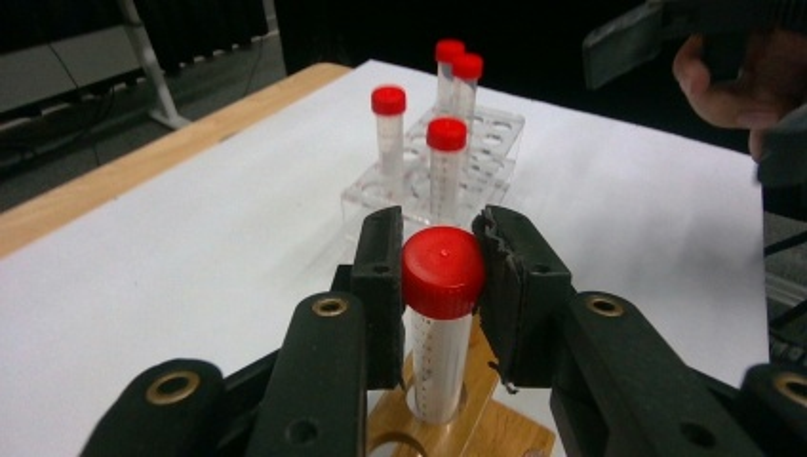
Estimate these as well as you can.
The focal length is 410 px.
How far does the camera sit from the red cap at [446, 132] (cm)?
around 21.2 cm
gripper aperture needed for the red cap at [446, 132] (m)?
around 0.020 m
